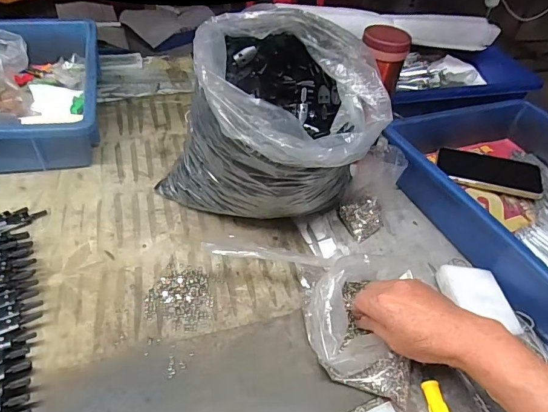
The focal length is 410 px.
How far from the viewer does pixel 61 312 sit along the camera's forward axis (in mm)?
394

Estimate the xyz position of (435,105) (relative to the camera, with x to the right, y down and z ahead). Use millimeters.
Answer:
(290, -181, 729)

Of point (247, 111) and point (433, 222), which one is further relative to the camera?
point (433, 222)

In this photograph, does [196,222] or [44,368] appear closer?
[44,368]

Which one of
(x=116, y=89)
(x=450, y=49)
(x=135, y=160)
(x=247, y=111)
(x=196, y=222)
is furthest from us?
(x=450, y=49)

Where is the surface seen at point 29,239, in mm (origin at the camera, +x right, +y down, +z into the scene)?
(-268, 36, 447)

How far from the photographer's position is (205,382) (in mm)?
362

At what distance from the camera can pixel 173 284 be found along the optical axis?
0.423m

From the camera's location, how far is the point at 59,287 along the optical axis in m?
0.414

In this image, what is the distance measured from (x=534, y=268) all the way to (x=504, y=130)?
1.139ft

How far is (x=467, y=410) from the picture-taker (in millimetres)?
364

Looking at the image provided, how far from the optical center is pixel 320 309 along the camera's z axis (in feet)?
1.217

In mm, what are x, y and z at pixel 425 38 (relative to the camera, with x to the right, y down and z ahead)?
(279, -308, 748)

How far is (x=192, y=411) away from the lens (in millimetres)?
343

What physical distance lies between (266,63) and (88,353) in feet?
1.095

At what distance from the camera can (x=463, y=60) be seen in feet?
2.617

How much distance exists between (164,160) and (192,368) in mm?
302

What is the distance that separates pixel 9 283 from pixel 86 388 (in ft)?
0.422

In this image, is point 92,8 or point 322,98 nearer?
point 322,98

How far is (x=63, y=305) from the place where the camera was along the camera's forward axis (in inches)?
15.78

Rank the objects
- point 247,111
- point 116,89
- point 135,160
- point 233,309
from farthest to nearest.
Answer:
1. point 116,89
2. point 135,160
3. point 233,309
4. point 247,111

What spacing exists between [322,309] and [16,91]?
52.2 cm

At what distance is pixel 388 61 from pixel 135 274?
1.274 ft
